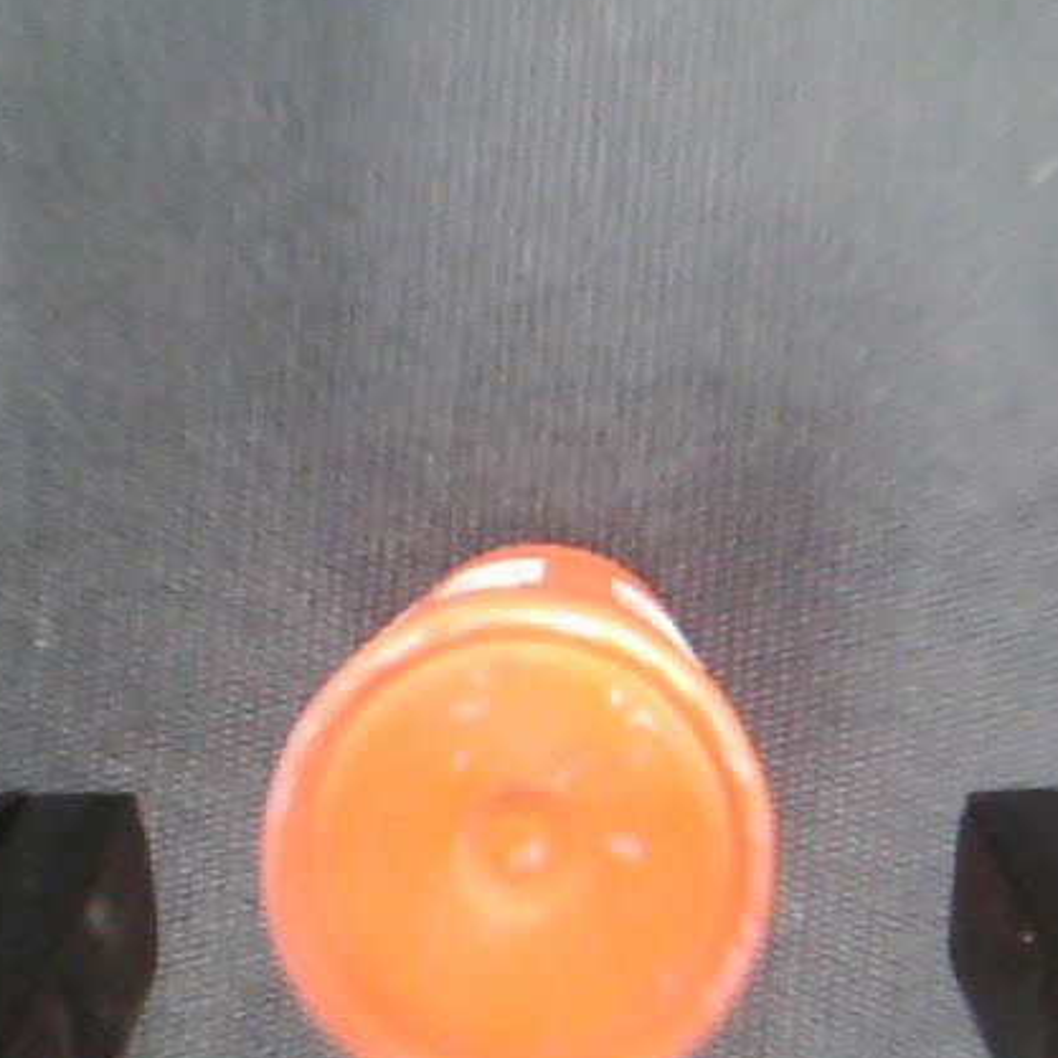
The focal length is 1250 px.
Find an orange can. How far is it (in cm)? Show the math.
Pixel: (516, 835)
Edge pixels: (358, 650), (686, 1056)
Size in pixels = sqrt((686 - 358)^2 + (1056 - 650)^2) = 522 px
Actual size: about 4.8 cm
Distance from the camera = focal length * actual size / size in pixels = 1250 * 4.8 / 522 = 11.5 cm
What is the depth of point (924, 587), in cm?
18.7
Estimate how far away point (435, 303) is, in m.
0.189
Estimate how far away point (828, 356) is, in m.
0.186
